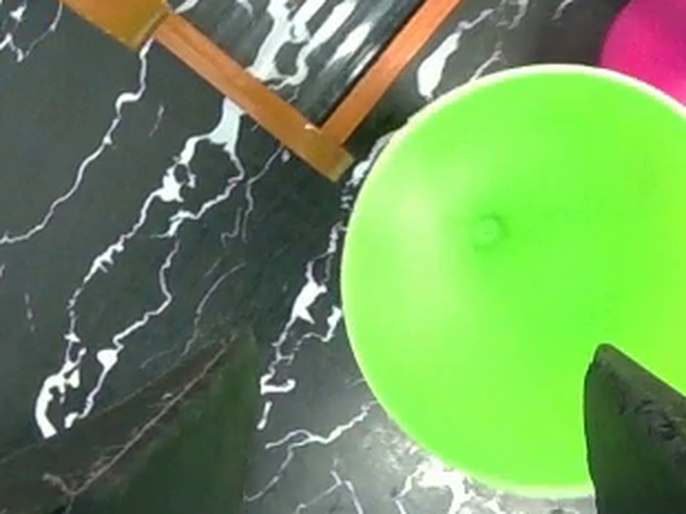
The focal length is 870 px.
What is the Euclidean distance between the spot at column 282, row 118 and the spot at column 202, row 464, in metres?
0.178 metres

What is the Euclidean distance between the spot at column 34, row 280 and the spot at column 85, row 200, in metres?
0.036 metres

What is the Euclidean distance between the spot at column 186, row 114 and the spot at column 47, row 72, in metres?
0.053 metres

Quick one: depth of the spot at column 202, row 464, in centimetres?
11.8 centimetres

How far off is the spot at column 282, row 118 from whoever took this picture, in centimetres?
28.1 centimetres

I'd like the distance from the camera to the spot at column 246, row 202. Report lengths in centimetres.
33.0 centimetres

